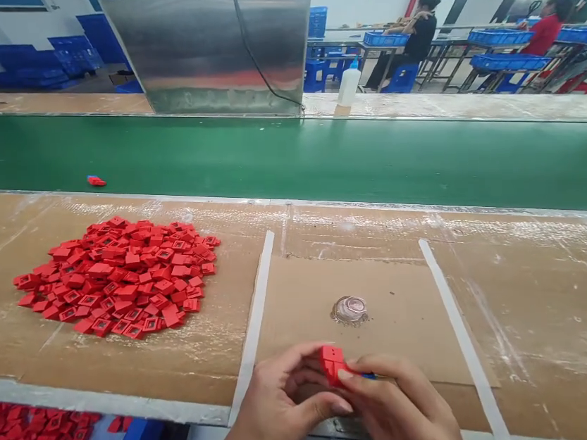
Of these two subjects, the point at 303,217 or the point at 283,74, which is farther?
the point at 283,74

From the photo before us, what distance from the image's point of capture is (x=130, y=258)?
0.304 m

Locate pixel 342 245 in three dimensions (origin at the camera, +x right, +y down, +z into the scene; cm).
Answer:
(8.5, 6.1, 41.1)

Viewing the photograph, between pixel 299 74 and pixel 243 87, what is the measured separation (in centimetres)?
20.4

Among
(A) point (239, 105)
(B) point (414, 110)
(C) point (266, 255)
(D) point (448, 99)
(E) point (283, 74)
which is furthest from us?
(D) point (448, 99)

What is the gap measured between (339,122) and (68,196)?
2.855 ft

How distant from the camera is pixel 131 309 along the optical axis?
29.5cm

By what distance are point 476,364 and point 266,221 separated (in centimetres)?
38.3

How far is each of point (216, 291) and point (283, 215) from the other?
0.722ft

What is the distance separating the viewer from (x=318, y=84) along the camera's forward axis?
3178 mm

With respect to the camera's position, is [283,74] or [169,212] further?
[283,74]

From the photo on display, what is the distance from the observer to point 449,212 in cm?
49.8

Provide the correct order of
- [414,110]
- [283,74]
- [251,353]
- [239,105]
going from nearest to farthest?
1. [251,353]
2. [283,74]
3. [239,105]
4. [414,110]

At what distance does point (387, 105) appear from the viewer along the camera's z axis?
1.002m

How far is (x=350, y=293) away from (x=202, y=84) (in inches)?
38.99

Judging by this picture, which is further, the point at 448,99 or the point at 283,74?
the point at 448,99

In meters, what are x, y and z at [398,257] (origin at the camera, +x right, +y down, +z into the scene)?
(0.175, 0.084, 0.400)

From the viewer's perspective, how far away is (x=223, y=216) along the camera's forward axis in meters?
0.451

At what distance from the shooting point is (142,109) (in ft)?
3.053

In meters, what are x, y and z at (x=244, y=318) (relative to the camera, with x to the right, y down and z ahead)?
(-0.069, 0.180, 0.306)

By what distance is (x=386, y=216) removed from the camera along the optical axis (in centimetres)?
47.4

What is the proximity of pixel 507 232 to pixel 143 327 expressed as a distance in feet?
2.125

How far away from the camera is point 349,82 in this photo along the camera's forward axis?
0.888 m
